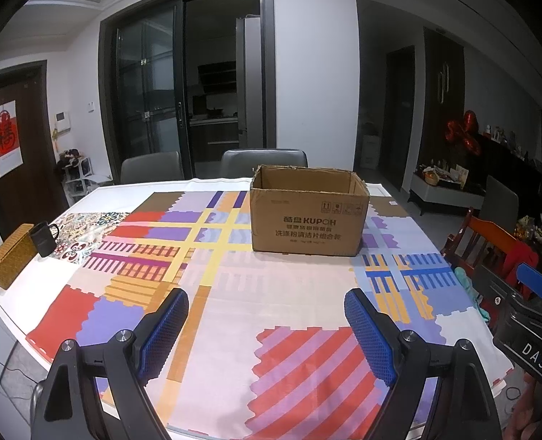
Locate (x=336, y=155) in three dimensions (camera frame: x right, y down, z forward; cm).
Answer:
(48.9, -48.8, 156.5)

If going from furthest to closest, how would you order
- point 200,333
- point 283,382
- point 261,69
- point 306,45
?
point 261,69 > point 306,45 > point 200,333 > point 283,382

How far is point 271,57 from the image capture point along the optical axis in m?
1.222

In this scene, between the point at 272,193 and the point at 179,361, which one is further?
the point at 272,193

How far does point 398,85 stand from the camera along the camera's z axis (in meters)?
2.449

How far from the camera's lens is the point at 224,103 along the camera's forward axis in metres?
3.406

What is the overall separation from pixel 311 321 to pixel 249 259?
194 mm

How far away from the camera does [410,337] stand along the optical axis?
2.59 inches

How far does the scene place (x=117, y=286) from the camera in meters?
0.375

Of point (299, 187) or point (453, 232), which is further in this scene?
point (453, 232)

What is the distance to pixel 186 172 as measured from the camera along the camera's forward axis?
1786 mm

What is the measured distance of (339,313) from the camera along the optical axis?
0.339 m

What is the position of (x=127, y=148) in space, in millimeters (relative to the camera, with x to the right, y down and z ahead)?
(-1353, -704, 1707)

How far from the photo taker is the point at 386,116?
9.803 feet

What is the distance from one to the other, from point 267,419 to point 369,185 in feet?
2.895

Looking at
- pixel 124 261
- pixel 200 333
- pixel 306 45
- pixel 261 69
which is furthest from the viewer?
pixel 261 69

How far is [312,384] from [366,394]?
8.0 cm

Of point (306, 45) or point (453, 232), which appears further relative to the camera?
point (453, 232)

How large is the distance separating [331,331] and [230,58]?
3.807 metres

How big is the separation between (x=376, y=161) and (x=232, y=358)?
387.4cm

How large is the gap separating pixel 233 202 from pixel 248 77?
1306mm

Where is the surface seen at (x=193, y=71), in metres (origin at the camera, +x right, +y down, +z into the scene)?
(-1.273, -2.521, 2.939)

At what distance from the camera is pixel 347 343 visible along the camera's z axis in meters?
0.287
